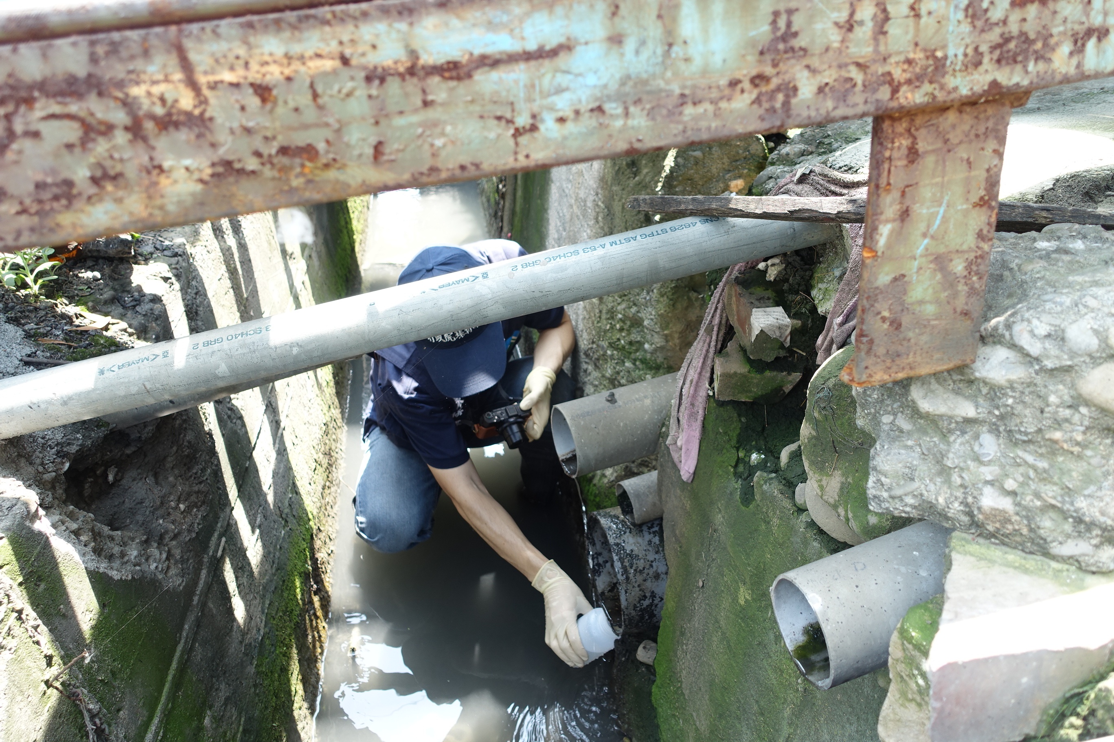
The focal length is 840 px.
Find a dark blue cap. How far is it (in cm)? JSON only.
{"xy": [461, 346], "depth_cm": 134.8}
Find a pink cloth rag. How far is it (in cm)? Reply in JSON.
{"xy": [719, 320], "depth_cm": 106.9}
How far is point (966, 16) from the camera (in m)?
0.516
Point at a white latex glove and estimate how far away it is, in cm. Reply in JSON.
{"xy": [562, 613], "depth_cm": 133.1}
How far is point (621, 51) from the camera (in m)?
0.487
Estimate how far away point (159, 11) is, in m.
0.434
